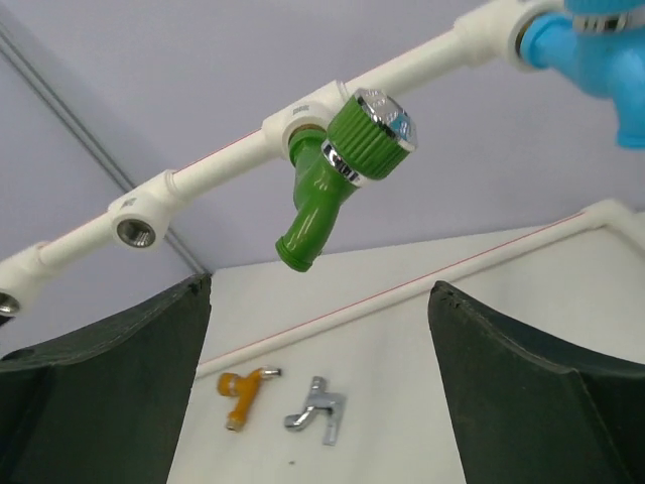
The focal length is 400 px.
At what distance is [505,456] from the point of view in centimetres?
8.6

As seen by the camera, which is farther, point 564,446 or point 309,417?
point 309,417

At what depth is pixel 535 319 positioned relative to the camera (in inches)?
20.02

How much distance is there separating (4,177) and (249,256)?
497mm

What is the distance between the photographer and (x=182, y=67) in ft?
2.157

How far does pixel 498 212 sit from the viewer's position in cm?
64.2

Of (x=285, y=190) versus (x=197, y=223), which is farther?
(x=197, y=223)

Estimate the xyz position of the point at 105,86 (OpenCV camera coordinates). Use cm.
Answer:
(-41.7, -29.5, 74.4)

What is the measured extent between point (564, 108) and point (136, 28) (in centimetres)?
65.6

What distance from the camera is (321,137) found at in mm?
243

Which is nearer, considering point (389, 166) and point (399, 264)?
point (389, 166)

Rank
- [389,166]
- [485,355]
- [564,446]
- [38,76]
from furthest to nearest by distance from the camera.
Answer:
[38,76]
[389,166]
[485,355]
[564,446]

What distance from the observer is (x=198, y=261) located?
1.035m

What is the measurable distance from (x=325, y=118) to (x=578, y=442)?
22.2 cm

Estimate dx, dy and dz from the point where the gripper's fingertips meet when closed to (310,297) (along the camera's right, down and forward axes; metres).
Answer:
(-0.023, 0.091, 0.612)

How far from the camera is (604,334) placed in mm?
454

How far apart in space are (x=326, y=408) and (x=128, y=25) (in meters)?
0.673

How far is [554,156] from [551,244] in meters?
0.130

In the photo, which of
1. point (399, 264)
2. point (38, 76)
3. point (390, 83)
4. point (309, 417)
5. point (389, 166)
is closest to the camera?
point (389, 166)

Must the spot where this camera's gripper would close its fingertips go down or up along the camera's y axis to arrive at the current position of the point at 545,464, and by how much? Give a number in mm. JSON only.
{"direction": "down", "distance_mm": 24}

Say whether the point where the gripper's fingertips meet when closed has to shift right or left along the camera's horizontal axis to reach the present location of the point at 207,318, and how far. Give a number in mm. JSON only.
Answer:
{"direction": "left", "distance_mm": 41}

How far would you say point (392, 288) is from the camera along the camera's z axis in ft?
2.171

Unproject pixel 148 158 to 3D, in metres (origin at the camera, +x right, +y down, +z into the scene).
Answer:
(-0.376, -0.177, 0.840)

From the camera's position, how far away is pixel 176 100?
2.325 feet

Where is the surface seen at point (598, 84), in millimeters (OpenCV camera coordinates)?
(116, -67, 165)

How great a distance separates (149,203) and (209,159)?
0.183 feet

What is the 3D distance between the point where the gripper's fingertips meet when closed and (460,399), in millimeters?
62
